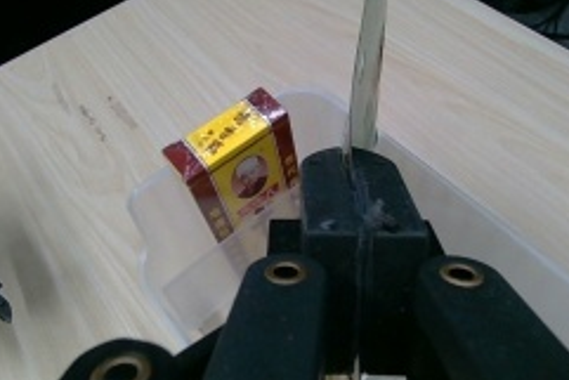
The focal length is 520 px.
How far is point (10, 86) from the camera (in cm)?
47.6
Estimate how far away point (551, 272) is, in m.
0.219
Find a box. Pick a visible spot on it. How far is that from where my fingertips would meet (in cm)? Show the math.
Where the fingertips would meet: at (332, 181), depth: about 11.2 cm
Box: at (234, 164), depth: about 24.4 cm
Forward = object depth - fingertip depth = 24.4 - 11.2 = 13.2 cm
Right of the fingertips: about -3.6 cm
Down from the fingertips: about 0.0 cm
Distance = sqrt(forward^2 + right^2 + down^2) = sqrt(13.2^2 + (-3.6)^2 + 0.0^2) = 13.7 cm
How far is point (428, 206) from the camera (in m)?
0.272
